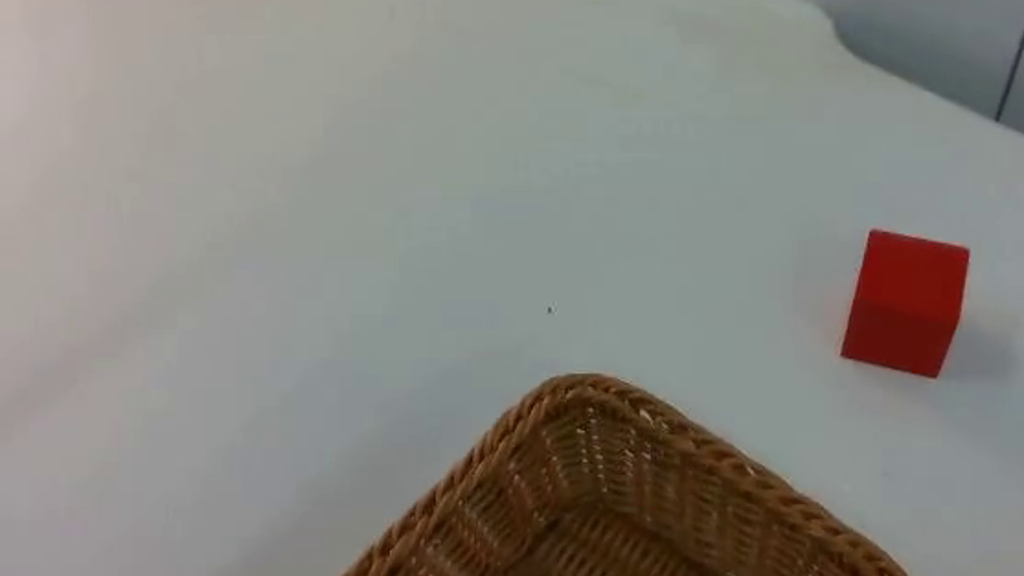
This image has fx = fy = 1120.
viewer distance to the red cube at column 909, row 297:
540 millimeters.
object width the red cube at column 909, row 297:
48 millimeters.
